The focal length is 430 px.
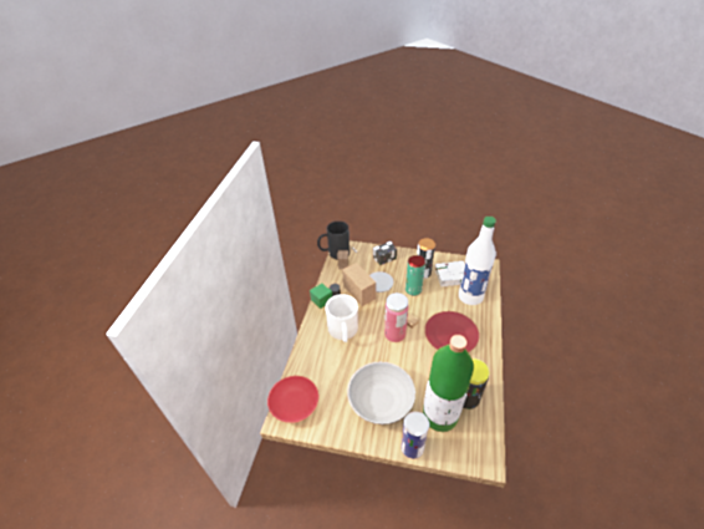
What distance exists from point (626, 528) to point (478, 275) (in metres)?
1.088

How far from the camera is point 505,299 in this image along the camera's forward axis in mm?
2212

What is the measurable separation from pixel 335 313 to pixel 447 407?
450 mm

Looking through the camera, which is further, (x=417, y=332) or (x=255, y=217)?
(x=255, y=217)

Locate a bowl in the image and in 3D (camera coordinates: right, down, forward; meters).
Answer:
[292,398], at (-0.150, 0.343, 1.100)

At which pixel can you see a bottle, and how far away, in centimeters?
(478, 265), 119.2 centimeters

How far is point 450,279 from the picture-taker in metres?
1.348

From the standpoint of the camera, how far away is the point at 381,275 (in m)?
1.401

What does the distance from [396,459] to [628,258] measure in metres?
2.091

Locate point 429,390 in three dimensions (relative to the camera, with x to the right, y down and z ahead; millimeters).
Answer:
(173, 279, 950)

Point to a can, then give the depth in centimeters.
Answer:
[414,275], 127.0 centimeters

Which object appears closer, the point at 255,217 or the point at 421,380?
the point at 421,380

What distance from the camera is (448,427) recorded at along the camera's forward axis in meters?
1.013

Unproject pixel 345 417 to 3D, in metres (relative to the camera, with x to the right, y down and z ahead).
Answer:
(-0.016, 0.379, 1.064)

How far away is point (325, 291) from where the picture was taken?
51.14 inches

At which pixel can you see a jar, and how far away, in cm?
(396, 318), 113.2 cm

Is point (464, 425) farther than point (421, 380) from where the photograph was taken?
No

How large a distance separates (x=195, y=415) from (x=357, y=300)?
0.552 metres

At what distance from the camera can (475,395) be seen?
3.319ft

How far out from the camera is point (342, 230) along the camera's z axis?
1.462m

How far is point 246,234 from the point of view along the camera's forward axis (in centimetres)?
134.5
